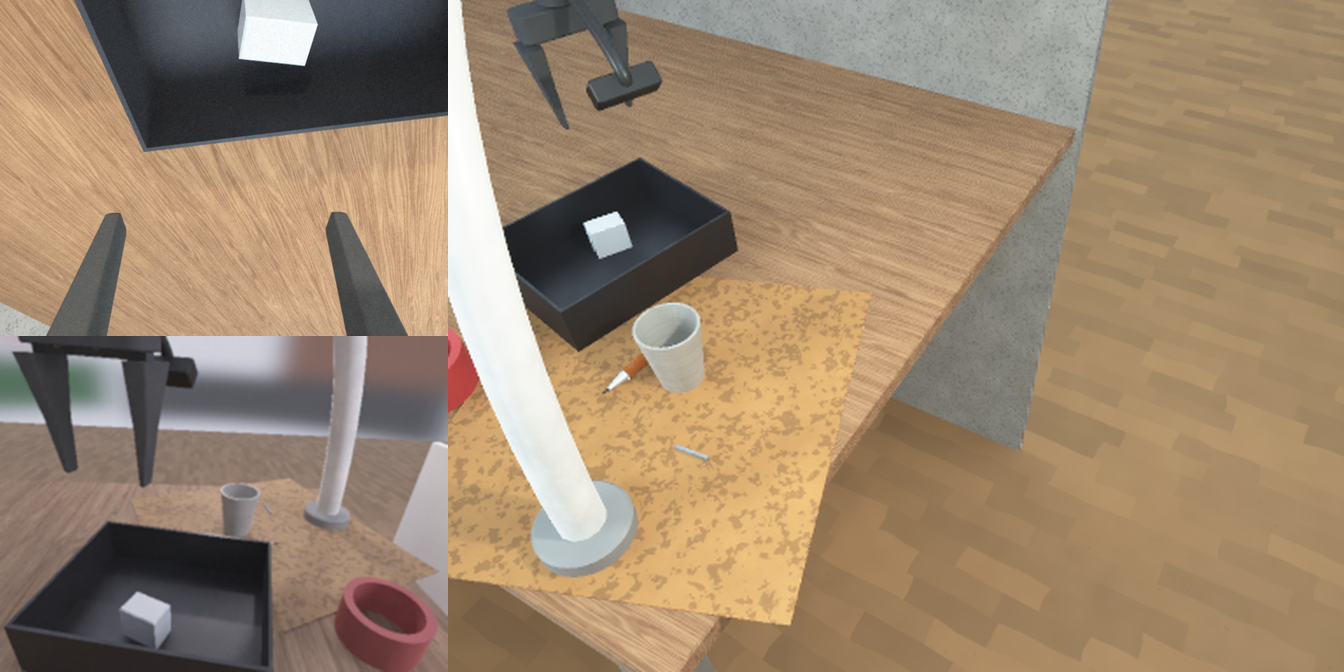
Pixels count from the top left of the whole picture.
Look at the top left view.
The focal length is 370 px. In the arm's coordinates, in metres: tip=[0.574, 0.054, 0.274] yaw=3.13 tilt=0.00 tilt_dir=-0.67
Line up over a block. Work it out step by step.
Block: pixel (276, 30)
Where the gripper would land: (225, 3)
Error right in the image: about 0.031 m
Error up in the image: about 0.000 m
Image right, in the arm's axes = (cos(yaw), sin(yaw)) = (cos(3.13), sin(3.13)) = (-1.000, 0.012)
Image up, in the arm's axes = (-sin(yaw), cos(yaw)) = (-0.012, -1.000)
Move = error right * image right + error up * image up = 0.031 * (-1.000, 0.012) + 0.000 * (-0.012, -1.000) = (-0.031, 0.000) m
Goal = tip + move = (0.574, 0.054) + (-0.031, 0.000) = (0.543, 0.054) m
Length of the move = sqrt((-0.031)^2 + 0.000^2) = 0.031 m
Lined up to begin with (within 0.02 m)? 0.031 >= 0.02, so no
